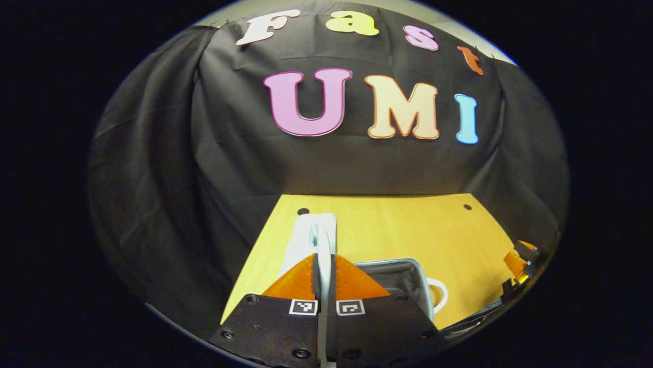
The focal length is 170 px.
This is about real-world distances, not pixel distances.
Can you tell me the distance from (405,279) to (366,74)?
0.746m

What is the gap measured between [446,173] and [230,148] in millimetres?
1028

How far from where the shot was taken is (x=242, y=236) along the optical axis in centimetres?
87.6

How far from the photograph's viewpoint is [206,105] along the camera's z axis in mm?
494

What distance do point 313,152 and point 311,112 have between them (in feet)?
0.588

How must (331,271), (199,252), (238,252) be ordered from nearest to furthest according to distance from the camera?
(331,271)
(199,252)
(238,252)

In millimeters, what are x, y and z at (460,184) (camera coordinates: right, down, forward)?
(717, -16, 652)

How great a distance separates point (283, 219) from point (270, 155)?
307 mm

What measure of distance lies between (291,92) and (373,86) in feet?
0.965

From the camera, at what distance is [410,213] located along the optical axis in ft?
2.007

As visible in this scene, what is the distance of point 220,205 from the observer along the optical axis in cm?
73.4

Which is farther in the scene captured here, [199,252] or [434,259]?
[199,252]

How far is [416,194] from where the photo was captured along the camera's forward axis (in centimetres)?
71.5

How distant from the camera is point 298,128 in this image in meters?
0.569

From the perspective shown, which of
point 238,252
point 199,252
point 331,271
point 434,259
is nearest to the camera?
point 331,271

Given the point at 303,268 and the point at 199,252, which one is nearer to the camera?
the point at 303,268

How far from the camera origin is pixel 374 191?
725 mm

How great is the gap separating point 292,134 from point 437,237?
703 millimetres

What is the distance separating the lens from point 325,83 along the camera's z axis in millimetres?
454

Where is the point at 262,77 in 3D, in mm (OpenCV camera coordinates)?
(-241, -466, 450)

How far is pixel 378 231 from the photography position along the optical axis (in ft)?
1.795

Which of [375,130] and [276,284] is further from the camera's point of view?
[375,130]

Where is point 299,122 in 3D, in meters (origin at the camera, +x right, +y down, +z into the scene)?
(-0.100, -0.270, 0.554)
